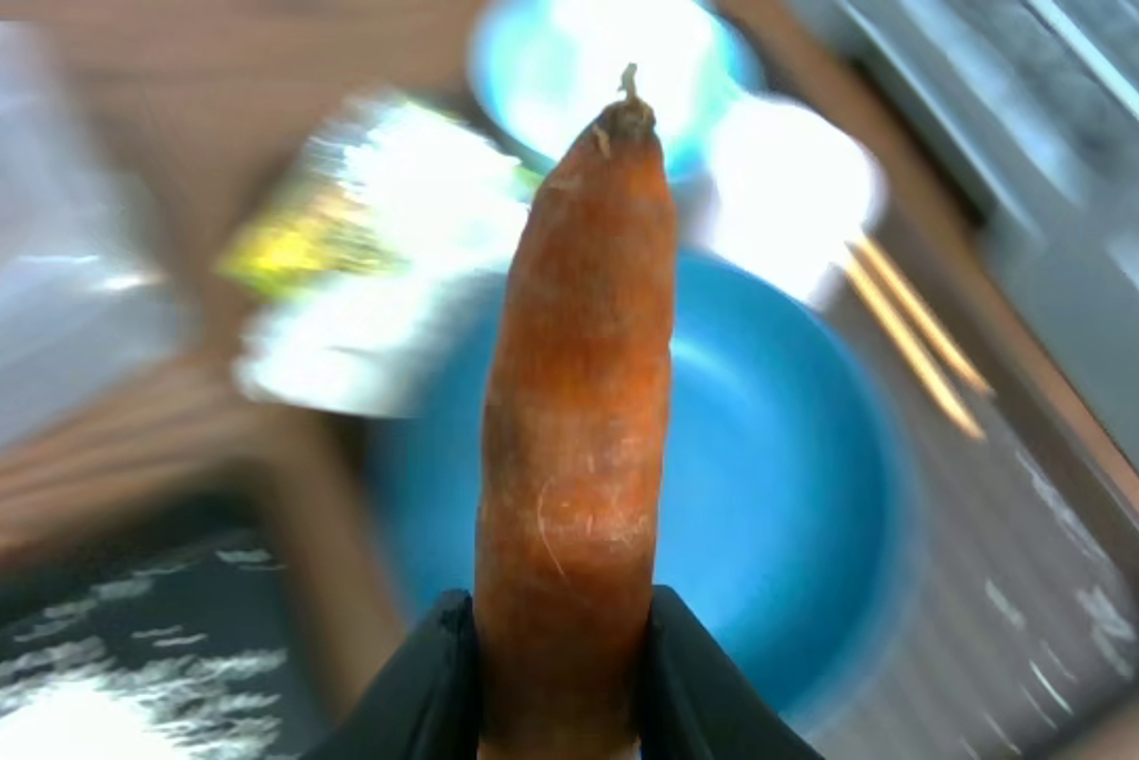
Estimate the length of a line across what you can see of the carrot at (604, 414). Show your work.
Physical size ≈ 2.0 cm
Edges: (487, 407), (668, 419)
Size in the image = √((668 − 487)² + (419 − 407)²) = 181 px
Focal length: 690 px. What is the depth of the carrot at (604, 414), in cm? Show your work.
Distance from the camera = focal length × physical size ÷ size in the image = 690 × 2.0 ÷ 181 = 7.6 cm
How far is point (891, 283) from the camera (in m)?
0.34
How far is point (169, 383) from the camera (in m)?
0.33
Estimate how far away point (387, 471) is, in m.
0.31
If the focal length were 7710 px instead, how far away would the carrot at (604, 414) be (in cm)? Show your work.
Distance from the camera = focal length × physical size ÷ size in the image = 7710 × 2.0 ÷ 181 = 85.2 cm
